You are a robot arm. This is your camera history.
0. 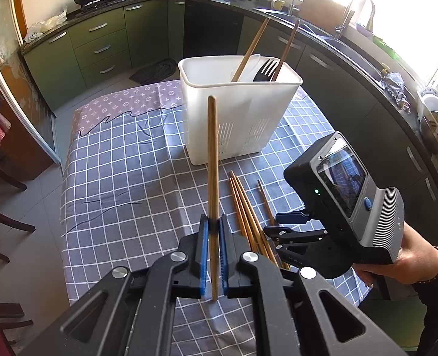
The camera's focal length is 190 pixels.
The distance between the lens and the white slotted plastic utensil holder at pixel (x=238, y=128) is 9.4 inches.
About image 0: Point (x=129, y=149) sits 11.7 inches from the camera.
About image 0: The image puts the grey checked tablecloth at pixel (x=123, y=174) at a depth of 10.8 inches.
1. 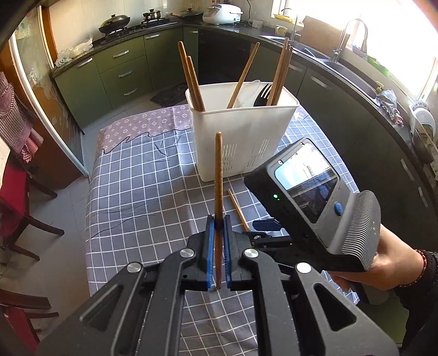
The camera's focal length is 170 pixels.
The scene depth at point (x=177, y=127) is 14.6 inches.
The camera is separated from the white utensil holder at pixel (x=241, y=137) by 8.5 inches.
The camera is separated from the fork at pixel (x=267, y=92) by 8.8 inches.
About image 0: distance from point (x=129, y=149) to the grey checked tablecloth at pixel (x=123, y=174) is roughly 1.9 inches
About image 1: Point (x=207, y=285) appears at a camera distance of 2.6 inches.
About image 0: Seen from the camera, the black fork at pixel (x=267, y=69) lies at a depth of 8.8 inches.
